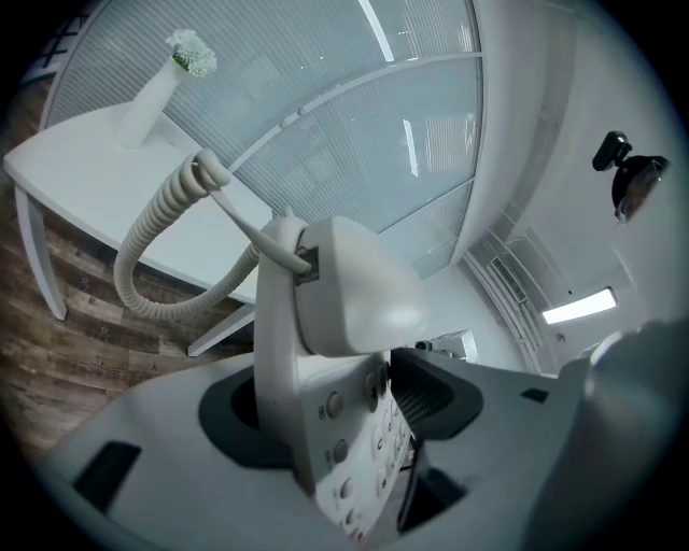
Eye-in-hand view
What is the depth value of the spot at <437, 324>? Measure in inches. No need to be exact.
approximately 104 in
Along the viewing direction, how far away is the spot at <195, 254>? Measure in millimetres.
approximately 277 mm
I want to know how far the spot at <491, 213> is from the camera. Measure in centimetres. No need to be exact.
approximately 188 cm
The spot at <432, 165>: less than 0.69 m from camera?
no
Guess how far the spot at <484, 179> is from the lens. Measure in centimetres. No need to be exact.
approximately 119 cm
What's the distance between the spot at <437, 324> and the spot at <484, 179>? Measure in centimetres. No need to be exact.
approximately 239 cm
